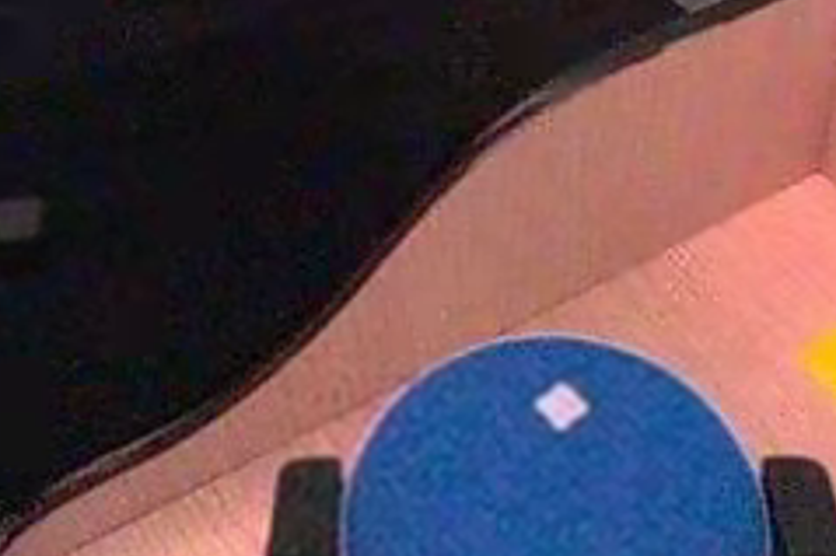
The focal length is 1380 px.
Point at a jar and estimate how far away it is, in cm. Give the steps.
Position in the image: (557, 543)
Edges: (348, 538), (767, 538)
Apparent size = 767 - 348 = 419 px
Real size ~ 4.6 cm
Distance = focal length * real size / apparent size = 1380 * 4.6 / 419 = 15.2 cm
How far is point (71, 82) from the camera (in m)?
0.452
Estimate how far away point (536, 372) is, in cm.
16.3
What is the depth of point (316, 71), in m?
0.456
